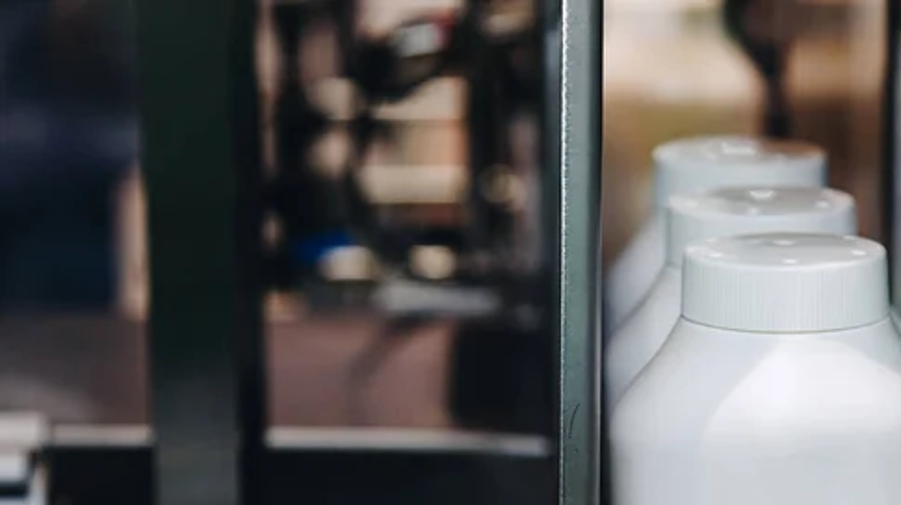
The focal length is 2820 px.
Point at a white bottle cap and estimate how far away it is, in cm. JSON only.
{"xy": [784, 283], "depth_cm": 64.8}
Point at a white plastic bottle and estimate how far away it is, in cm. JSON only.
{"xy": [703, 227], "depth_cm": 73.2}
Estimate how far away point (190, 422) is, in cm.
91.9
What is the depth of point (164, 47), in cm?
89.7
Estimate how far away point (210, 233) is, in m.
0.906
